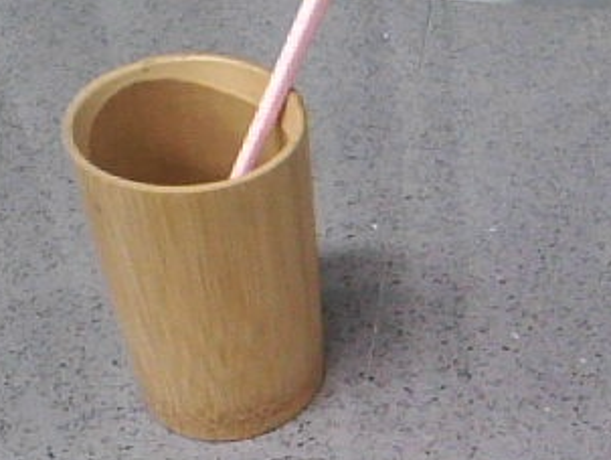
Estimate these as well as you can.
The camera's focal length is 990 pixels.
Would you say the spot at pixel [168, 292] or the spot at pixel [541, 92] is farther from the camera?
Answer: the spot at pixel [541, 92]
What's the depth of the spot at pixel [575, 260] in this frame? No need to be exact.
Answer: about 19 inches
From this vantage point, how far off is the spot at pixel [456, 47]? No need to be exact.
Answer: about 24 inches
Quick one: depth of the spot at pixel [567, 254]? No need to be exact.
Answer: about 19 inches
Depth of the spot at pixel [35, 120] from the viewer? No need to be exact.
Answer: about 23 inches
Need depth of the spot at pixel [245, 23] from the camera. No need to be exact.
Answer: about 26 inches
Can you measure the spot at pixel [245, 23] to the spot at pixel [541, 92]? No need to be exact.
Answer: about 8 inches
